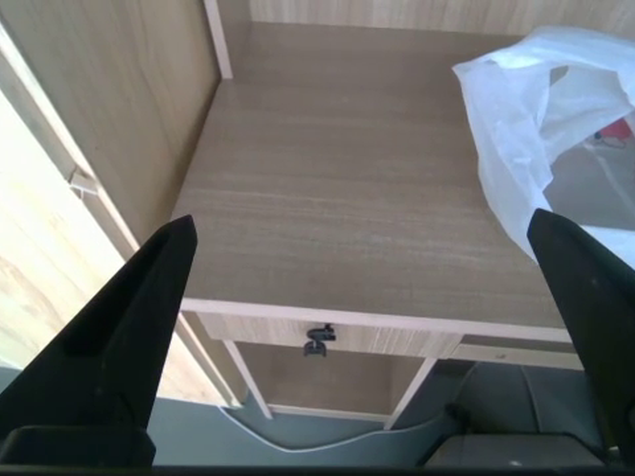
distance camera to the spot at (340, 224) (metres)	0.454
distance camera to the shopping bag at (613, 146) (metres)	0.516
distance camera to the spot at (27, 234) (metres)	0.424
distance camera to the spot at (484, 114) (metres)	0.350
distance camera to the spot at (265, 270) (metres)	0.422
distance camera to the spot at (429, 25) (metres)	0.649
